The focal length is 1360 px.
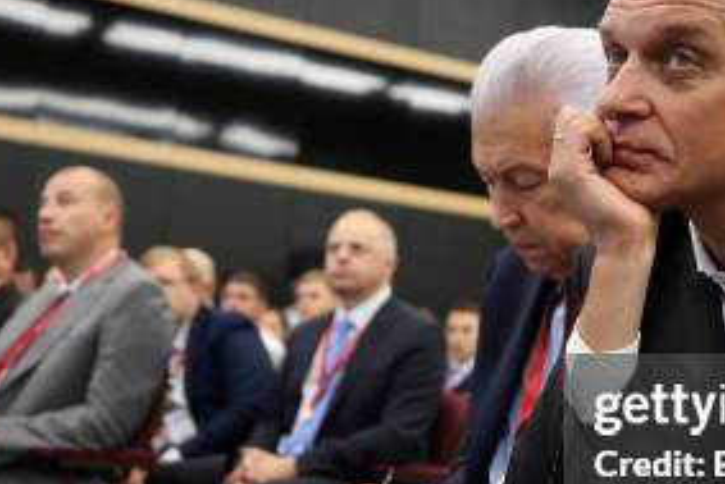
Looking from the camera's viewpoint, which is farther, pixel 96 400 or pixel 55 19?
pixel 55 19

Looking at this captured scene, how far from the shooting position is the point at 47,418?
3257 millimetres

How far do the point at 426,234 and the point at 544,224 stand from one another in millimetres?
8173

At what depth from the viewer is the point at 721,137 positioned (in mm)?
1196

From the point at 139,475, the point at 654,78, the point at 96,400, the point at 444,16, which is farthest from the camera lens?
the point at 444,16

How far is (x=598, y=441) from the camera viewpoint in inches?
47.1

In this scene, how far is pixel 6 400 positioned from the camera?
346 centimetres

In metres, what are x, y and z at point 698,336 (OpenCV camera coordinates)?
(0.30, 0.09, 1.22)

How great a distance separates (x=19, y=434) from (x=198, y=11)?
6.07 meters

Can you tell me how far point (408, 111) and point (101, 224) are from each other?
6228 millimetres

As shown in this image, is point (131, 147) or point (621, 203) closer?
point (621, 203)

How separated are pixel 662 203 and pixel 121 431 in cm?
237

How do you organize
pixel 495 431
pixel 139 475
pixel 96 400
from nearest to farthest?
1. pixel 495 431
2. pixel 96 400
3. pixel 139 475

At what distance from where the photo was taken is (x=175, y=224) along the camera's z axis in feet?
28.6

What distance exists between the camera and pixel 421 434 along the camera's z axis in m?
3.94

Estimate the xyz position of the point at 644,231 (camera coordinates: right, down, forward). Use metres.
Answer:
(0.26, -0.01, 1.22)

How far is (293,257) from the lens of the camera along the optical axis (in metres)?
8.82

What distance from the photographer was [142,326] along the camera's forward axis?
3446 millimetres

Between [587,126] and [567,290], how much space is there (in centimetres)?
21

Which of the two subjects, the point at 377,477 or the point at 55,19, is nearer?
the point at 377,477

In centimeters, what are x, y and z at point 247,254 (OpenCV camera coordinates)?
(-76, 8, 900)

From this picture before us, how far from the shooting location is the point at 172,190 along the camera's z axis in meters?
8.76

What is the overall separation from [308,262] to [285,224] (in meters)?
0.57
